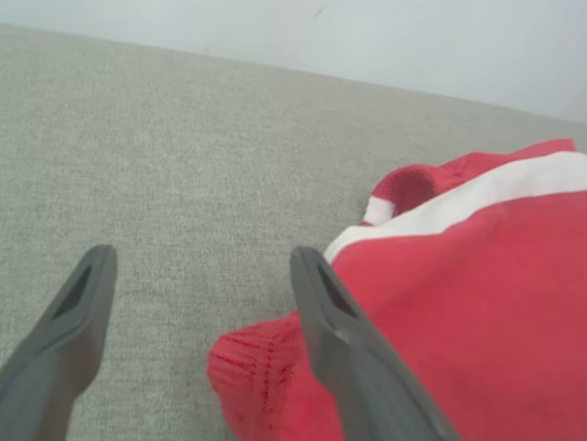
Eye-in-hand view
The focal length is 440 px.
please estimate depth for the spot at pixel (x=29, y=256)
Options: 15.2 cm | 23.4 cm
15.2 cm
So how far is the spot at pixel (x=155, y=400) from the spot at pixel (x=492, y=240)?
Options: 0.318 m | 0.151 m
0.151 m
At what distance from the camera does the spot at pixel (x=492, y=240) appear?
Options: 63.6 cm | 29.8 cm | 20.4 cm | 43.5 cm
20.4 cm
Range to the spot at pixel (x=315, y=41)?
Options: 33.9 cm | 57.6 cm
57.6 cm
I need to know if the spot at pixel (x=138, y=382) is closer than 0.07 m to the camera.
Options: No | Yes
No
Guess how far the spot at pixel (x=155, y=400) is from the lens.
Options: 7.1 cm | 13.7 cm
13.7 cm
